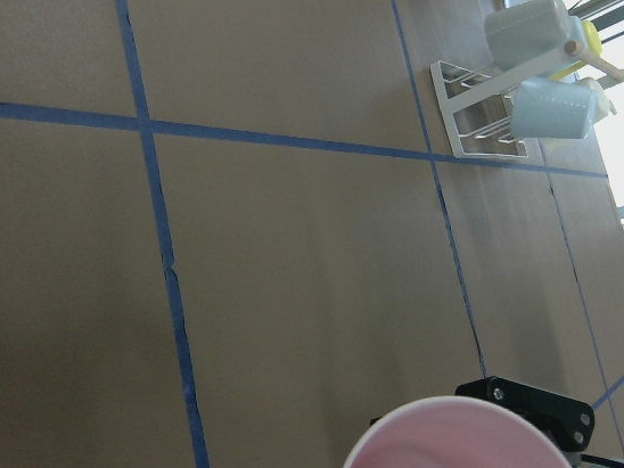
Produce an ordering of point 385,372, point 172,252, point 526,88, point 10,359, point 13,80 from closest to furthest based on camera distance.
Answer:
point 10,359, point 13,80, point 172,252, point 385,372, point 526,88

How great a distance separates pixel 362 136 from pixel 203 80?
7.88 inches

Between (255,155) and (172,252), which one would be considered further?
(255,155)

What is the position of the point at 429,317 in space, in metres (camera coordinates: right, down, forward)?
(0.126, 0.089, 0.570)

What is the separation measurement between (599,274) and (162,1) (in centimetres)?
94.2

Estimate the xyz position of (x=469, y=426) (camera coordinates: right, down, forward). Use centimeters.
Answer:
(6.4, 7.9, 21.7)

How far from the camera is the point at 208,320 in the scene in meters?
0.369

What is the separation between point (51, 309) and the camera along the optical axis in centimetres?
29.5

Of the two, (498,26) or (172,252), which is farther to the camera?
(498,26)

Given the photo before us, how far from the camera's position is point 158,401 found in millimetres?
327

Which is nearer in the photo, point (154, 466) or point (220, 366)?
point (154, 466)

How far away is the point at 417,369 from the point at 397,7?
45.9 cm

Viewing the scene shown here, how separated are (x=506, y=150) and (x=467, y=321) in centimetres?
33.8

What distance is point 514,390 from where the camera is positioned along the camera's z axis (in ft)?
1.090

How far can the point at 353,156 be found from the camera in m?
0.541

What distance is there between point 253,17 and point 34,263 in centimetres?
30.3

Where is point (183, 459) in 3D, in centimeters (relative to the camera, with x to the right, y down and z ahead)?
(-8.1, 14.2, 33.0)

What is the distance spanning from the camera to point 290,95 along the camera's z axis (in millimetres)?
493

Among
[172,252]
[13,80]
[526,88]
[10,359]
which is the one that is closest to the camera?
[10,359]

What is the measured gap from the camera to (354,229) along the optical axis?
1.682 ft

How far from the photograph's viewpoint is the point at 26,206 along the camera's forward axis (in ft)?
0.983

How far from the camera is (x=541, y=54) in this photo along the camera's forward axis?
25.61 inches

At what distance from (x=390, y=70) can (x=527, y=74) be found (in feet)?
0.533
